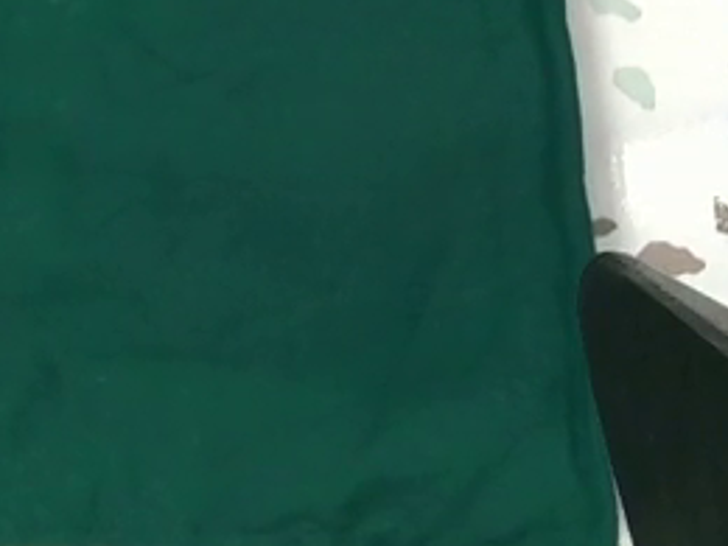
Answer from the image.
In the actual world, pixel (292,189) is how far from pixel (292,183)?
0.2 cm.
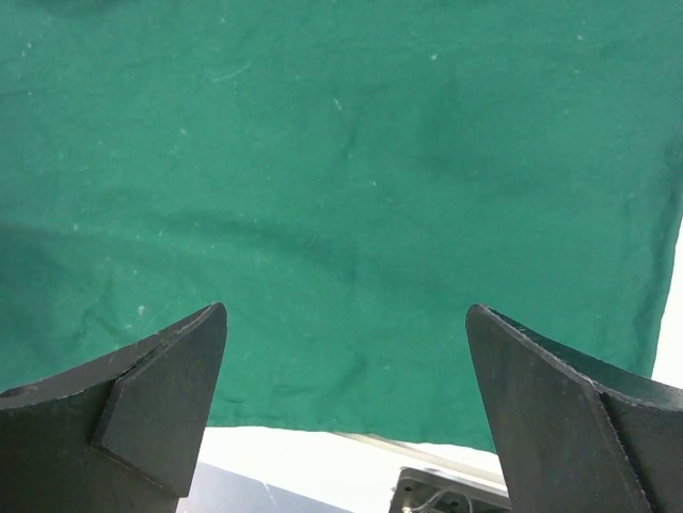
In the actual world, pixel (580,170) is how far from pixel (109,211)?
32.2 cm.
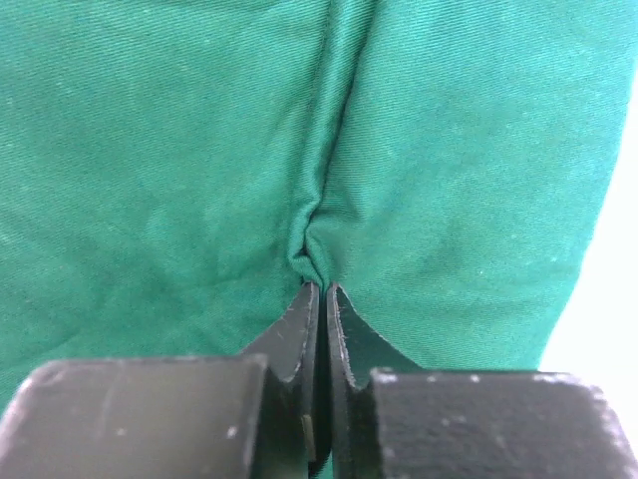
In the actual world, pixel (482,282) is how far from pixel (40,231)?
15.1 cm.
